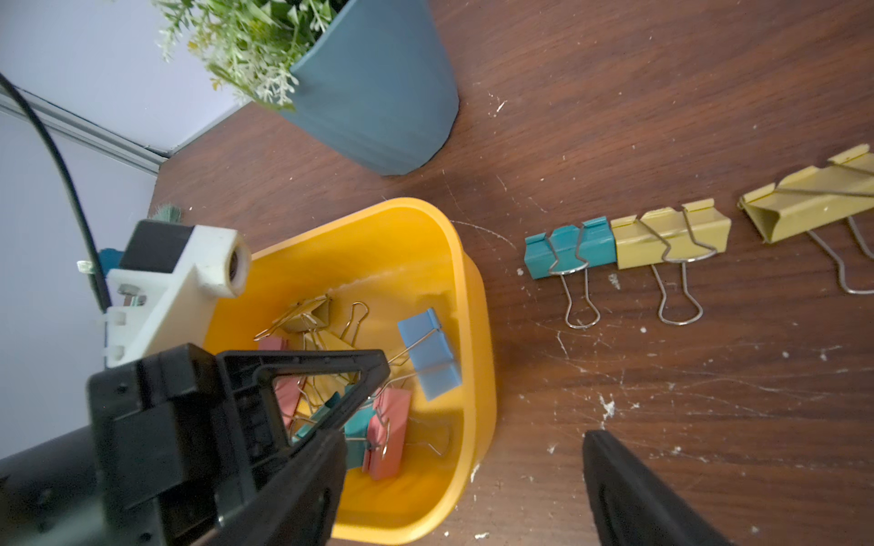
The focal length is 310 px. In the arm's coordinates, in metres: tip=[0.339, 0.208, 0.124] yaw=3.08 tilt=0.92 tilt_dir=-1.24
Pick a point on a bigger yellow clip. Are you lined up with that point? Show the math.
Bigger yellow clip: at (804, 208)
Where the gripper would land if lowered straight down: (531, 426)
Gap right in the image ~ 0.138 m
Gap up in the image ~ 0.095 m
Image right, in the arm's axes = (cos(yaw), sin(yaw)) = (cos(3.08), sin(3.08)) = (-0.998, 0.062)
Image up, in the arm's axes = (-sin(yaw), cos(yaw)) = (-0.062, -0.998)
Move = gap right * image right + gap up * image up = 0.138 * (-0.998, 0.062) + 0.095 * (-0.062, -0.998) = (-0.144, -0.086) m
Goal = tip + move = (0.339, 0.208) + (-0.144, -0.086) = (0.195, 0.122) m
Length of the move = sqrt((-0.144)**2 + (-0.086)**2) = 0.168 m
Lined up (within 0.02 m)? 0.168 >= 0.02, so no
